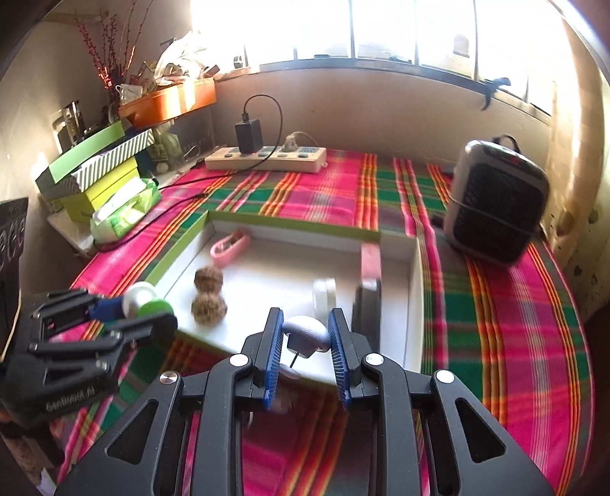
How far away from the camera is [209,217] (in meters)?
0.272

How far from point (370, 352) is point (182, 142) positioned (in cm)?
62.3

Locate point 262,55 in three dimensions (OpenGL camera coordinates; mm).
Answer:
(-101, 505, -427)

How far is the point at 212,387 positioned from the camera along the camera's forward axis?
6.2 centimetres

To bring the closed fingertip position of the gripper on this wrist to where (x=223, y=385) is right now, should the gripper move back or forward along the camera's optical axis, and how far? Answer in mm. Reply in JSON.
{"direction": "back", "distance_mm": 66}

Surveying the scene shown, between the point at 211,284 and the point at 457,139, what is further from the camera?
the point at 457,139

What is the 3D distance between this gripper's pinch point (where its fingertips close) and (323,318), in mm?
68

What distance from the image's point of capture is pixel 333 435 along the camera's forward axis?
0.126 metres

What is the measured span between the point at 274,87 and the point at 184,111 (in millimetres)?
225

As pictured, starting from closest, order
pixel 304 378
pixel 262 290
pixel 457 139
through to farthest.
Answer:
1. pixel 304 378
2. pixel 262 290
3. pixel 457 139

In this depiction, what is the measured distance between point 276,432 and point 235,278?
15.2cm

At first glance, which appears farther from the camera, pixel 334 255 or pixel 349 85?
pixel 349 85

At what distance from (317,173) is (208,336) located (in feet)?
1.068

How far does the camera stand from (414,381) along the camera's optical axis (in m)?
0.066

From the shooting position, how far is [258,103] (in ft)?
1.650

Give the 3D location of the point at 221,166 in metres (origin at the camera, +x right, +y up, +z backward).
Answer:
(-0.172, 0.189, -0.449)

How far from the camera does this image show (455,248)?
0.793ft

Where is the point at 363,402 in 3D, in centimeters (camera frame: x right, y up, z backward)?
(2.0, -4.8, -6.4)

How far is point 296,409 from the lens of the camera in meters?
0.142

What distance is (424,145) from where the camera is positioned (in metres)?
0.430

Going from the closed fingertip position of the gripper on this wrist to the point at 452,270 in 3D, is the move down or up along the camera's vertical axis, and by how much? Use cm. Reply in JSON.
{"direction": "up", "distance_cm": 2.1}

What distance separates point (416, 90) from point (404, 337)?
0.483 metres

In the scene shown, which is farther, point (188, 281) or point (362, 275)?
point (188, 281)

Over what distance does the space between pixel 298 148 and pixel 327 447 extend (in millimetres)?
471

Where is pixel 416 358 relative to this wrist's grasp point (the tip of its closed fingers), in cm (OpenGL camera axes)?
(7.5, -3.2, -0.4)

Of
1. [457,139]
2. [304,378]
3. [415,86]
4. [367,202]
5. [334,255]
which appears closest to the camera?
[304,378]

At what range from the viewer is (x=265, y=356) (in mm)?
80
